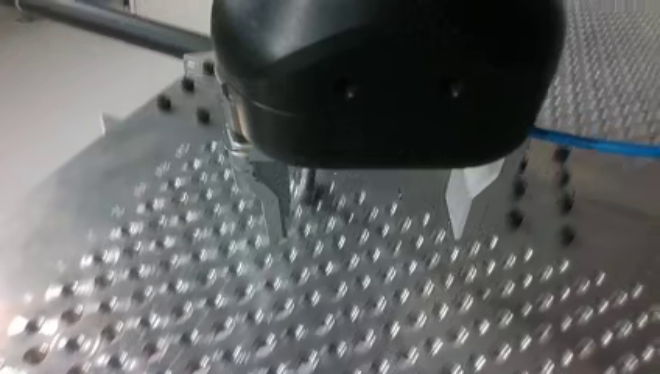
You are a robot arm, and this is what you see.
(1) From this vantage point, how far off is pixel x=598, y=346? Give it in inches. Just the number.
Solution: 9.0
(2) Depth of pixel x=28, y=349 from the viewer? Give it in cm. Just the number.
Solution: 18.3
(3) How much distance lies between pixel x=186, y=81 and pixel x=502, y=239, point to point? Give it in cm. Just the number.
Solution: 24.2
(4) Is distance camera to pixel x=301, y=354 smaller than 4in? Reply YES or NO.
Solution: NO
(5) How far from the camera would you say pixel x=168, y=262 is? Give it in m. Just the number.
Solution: 0.223
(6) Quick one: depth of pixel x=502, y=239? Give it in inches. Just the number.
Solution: 10.8
